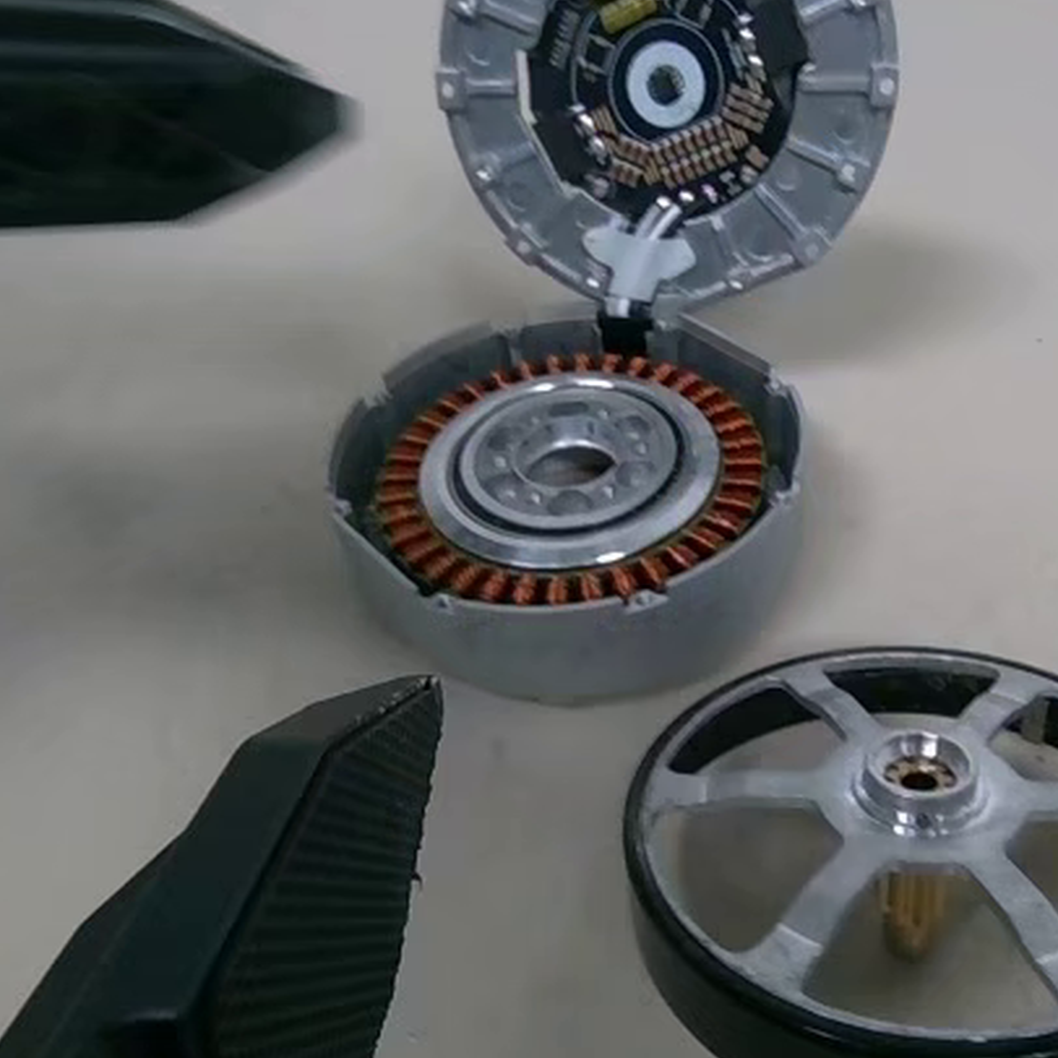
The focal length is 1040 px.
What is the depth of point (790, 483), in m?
0.20
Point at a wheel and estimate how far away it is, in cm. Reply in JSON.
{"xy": [929, 785], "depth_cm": 14.8}
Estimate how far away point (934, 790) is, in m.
0.15
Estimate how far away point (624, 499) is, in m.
0.20
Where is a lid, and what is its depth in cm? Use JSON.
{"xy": [668, 126], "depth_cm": 22.1}
